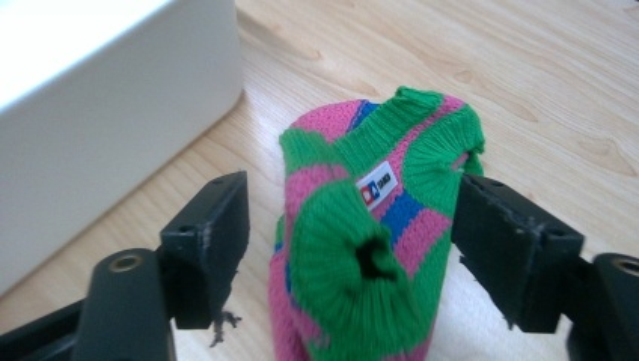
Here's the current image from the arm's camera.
### Give me the depth of the white tub wall at (113, 113). Measure in cm. Just the number.
13.2

### So how far away from us is the surface at (73, 205) in this picture? Measure in cm. Just the number.
14.8

### Give the depth of the knit at (369, 248) relative to the camera. Measure in cm. Just the number.
11.6

### I want to know how far the knit at (369, 248) is from the white tub wall at (113, 113). Measure in cm. Just the number.
11.5

### Which is nearer in depth, the surface at (620, 266) or the surface at (121, 206)?
surface at (620, 266)

### depth from camera for the surface at (336, 294)
Measure in cm. Just the number.
11.1

### Depth of the surface at (406, 289) from the viewer? Measure in cm. Just the number.
12.0

### Which one's further back, the surface at (269, 75) or the surface at (339, 119)?
surface at (269, 75)

